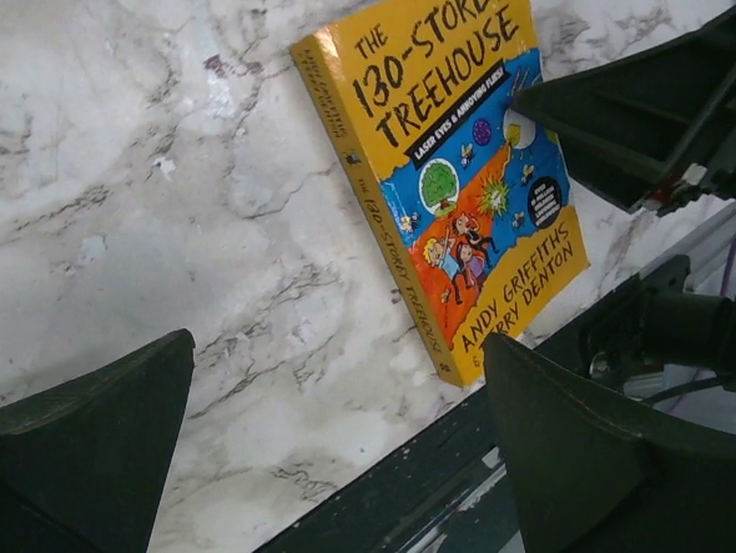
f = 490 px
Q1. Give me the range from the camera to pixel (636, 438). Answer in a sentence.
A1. In camera coordinates, pixel (636, 438) has a depth of 0.07 meters.

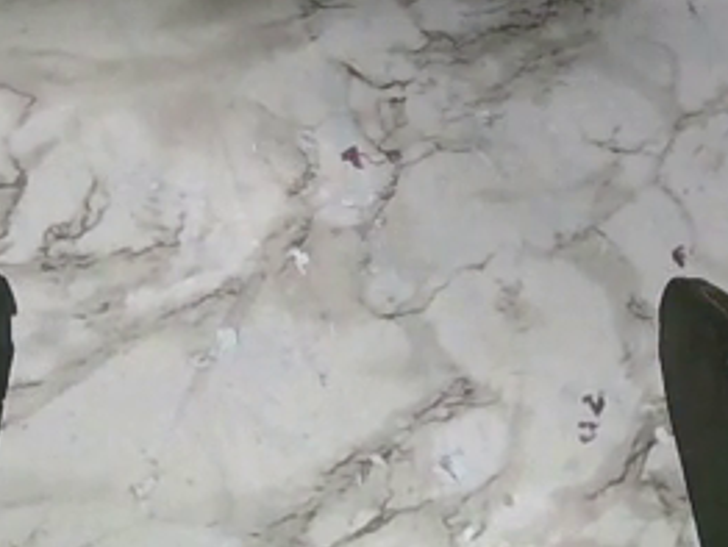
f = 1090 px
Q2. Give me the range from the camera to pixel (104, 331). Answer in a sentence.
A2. In camera coordinates, pixel (104, 331) has a depth of 0.37 meters.

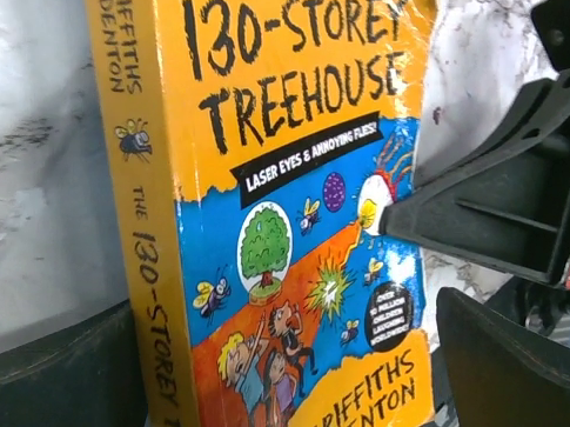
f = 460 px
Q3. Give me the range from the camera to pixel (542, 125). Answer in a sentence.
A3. In camera coordinates, pixel (542, 125) has a depth of 0.20 meters.

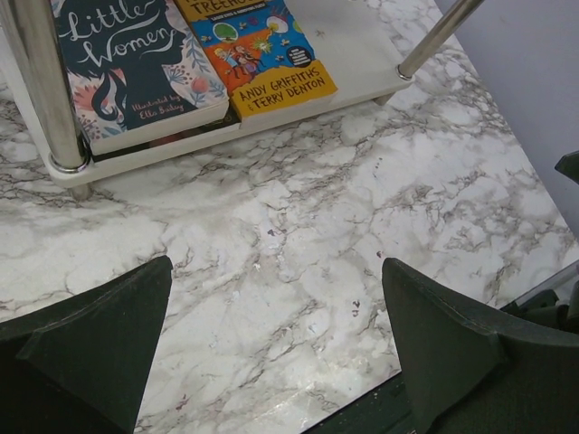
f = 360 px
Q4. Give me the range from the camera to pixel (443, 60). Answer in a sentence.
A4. In camera coordinates, pixel (443, 60) has a depth of 0.72 meters.

